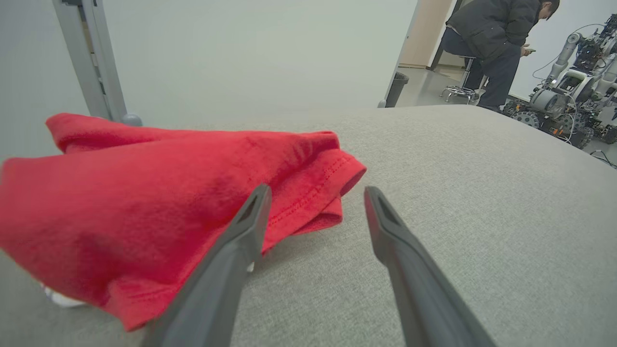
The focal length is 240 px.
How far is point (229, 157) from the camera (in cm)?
15.2
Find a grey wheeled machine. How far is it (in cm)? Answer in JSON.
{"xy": [564, 96], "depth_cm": 168.7}
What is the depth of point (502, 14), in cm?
171.6
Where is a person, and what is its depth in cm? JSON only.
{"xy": [491, 29], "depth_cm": 174.1}
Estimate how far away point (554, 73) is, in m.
1.815
